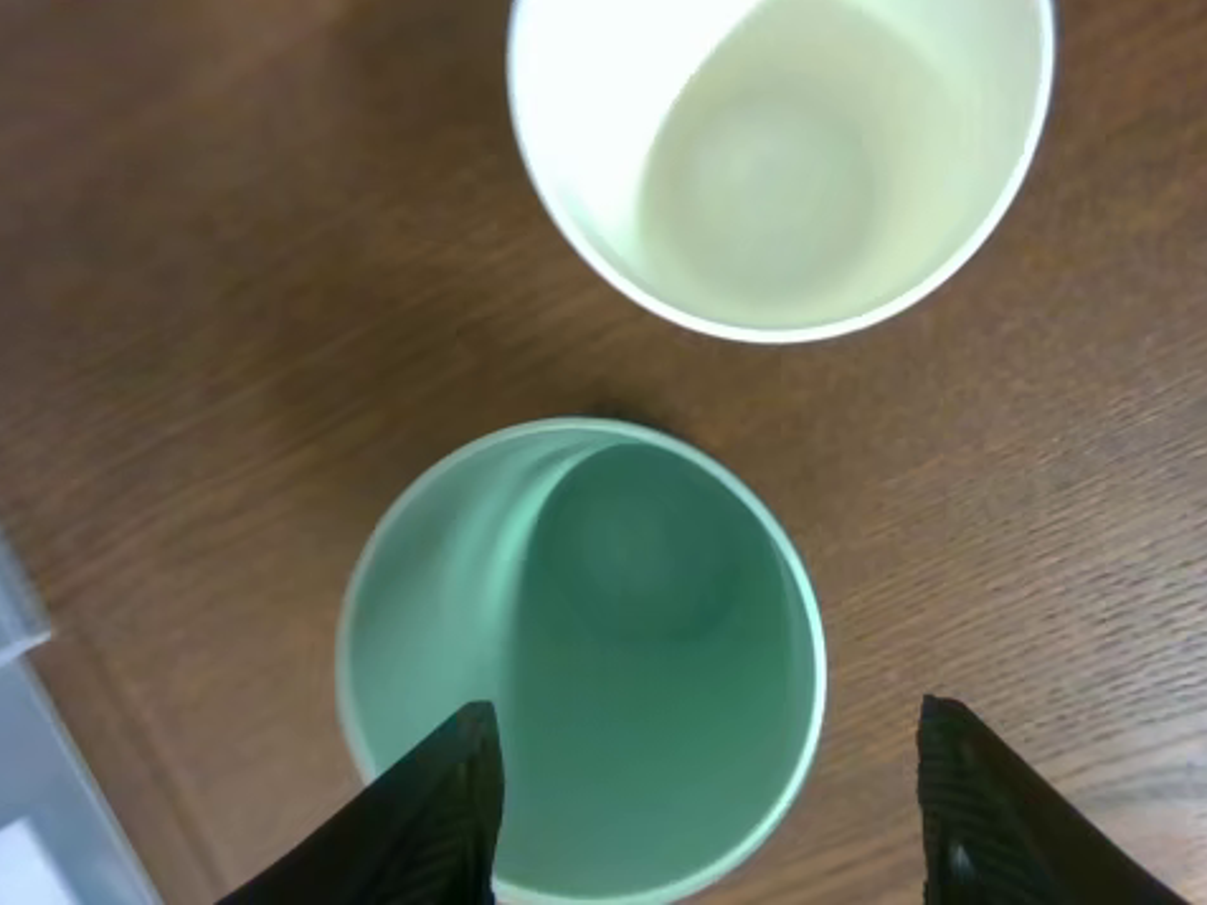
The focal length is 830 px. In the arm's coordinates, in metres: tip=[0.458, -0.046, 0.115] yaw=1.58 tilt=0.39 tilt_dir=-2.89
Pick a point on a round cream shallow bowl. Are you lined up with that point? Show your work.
Round cream shallow bowl: at (777, 183)
Going straight down, the gripper lands at: (737, 564)
Error right in the picture ~ 0.008 m
Error up in the picture ~ 0.094 m
Picture right, in the arm's axes = (cos(yaw), sin(yaw)) = (cos(1.58), sin(1.58)) = (-0.009, 1.000)
Picture up, in the arm's axes = (-sin(yaw), cos(yaw)) = (-1.000, -0.009)
Move = error right * picture right + error up * picture up = 0.008 * (-0.009, 1.000) + 0.094 * (-1.000, -0.009) = (-0.094, 0.007) m
New position = tip + move = (0.458, -0.046) + (-0.094, 0.007) = (0.364, -0.039) m
Distance to move = sqrt((-0.094)**2 + 0.007**2) = 0.094 m
Lined up (within 0.02 m)? 0.094 >= 0.02, so no
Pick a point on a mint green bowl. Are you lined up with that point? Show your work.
Mint green bowl: at (584, 589)
Going straight down, the gripper lands at: (737, 564)
Error right in the picture ~ -0.040 m
Error up in the picture ~ -0.008 m
Picture right, in the arm's axes = (cos(yaw), sin(yaw)) = (cos(1.58), sin(1.58)) = (-0.009, 1.000)
Picture up, in the arm's axes = (-sin(yaw), cos(yaw)) = (-1.000, -0.009)
Move = error right * picture right + error up * picture up = -0.040 * (-0.009, 1.000) + (-0.008) * (-1.000, -0.009) = (0.008, -0.040) m
New position = tip + move = (0.458, -0.046) + (0.008, -0.040) = (0.466, -0.086) m
Distance to move = sqrt(0.008**2 + (-0.040)**2) = 0.041 m
Lined up (within 0.02 m)? 0.041 >= 0.02, so no
